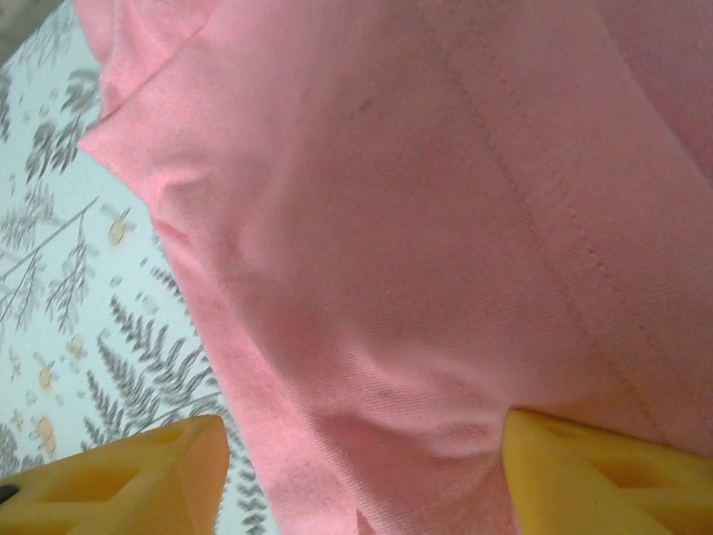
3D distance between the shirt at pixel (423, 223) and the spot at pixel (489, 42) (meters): 0.037
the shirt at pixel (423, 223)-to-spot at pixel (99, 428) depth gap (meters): 0.089
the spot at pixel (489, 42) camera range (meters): 0.082
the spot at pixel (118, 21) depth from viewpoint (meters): 0.139
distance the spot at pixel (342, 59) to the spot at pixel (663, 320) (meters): 0.083
